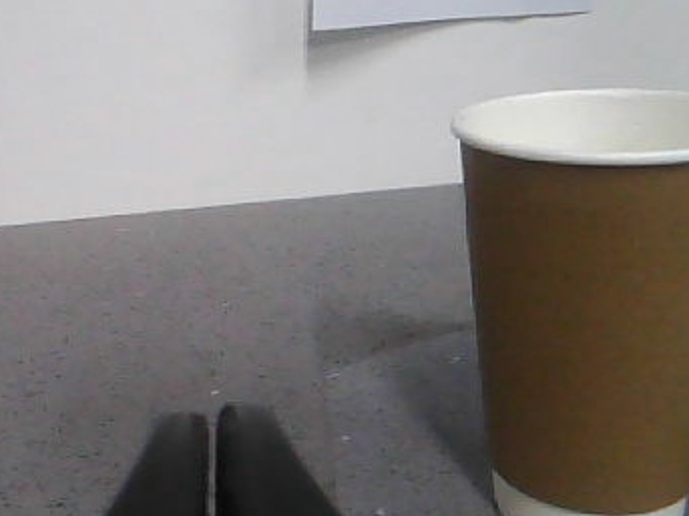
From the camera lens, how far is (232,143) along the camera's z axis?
2.203 ft

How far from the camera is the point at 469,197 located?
1.010ft

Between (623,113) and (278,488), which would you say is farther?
(623,113)

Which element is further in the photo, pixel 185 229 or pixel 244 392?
pixel 185 229

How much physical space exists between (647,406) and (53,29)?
458mm

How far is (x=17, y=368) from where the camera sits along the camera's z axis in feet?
1.434

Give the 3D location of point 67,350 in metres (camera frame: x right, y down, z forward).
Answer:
(-0.130, 0.044, 0.454)

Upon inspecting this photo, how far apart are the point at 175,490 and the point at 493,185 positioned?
0.211 metres

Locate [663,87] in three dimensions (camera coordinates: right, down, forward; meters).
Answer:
(0.223, -0.121, 0.738)

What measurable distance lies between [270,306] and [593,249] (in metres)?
0.249

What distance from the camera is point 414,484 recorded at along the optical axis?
13.77 inches

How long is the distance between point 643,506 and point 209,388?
0.179m

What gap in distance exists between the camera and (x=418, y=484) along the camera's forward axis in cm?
35.0

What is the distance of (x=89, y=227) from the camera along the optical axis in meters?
0.633

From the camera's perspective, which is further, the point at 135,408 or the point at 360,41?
the point at 360,41

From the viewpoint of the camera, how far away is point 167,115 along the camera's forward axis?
0.654 metres

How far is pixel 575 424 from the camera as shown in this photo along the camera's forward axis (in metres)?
0.304

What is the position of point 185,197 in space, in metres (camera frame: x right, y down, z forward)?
(-0.109, -0.041, 0.676)

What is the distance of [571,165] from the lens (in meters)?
0.272

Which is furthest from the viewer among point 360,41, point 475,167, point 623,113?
point 360,41

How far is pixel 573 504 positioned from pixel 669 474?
0.029 meters

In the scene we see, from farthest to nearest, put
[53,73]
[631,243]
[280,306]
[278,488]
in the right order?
1. [53,73]
2. [280,306]
3. [631,243]
4. [278,488]

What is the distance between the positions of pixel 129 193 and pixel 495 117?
386mm
